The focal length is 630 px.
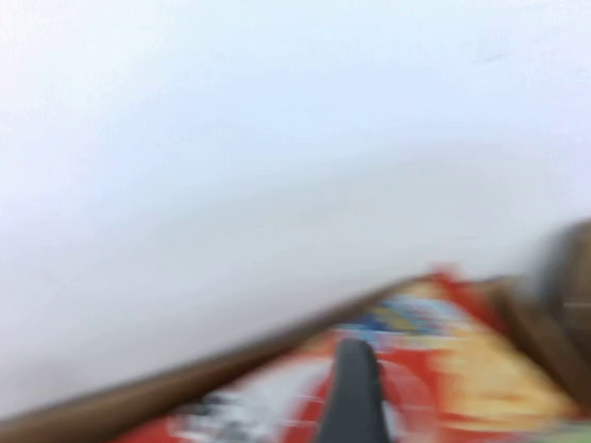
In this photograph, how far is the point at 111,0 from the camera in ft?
0.674

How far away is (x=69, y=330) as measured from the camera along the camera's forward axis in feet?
0.972

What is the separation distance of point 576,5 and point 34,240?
25.2 centimetres

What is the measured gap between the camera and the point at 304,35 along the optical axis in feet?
0.789

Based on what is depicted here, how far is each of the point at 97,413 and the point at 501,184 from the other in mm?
248

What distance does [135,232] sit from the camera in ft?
0.893

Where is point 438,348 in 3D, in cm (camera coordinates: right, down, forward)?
(7.4, 6.6, 33.1)

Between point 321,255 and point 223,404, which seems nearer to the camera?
point 223,404

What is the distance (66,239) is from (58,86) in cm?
7.0

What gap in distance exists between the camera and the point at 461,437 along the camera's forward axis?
298mm

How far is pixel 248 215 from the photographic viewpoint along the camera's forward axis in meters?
0.291

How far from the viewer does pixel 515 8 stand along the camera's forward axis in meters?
0.273

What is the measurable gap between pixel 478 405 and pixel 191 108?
196 millimetres

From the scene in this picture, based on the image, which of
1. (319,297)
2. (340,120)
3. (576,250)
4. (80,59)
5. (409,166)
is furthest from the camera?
(576,250)

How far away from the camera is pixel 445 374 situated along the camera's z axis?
1.050 feet

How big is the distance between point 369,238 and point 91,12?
189 millimetres

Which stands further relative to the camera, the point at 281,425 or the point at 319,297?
the point at 319,297

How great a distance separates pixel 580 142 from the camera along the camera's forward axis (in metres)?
0.364

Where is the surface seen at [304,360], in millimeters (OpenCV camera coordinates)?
(4, 66, 303)

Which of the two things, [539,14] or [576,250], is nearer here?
[539,14]

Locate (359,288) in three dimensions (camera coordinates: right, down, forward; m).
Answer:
(0.036, 0.038, 0.360)

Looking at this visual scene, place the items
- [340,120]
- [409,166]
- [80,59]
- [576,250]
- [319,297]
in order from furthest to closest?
[576,250] > [319,297] > [409,166] > [340,120] > [80,59]
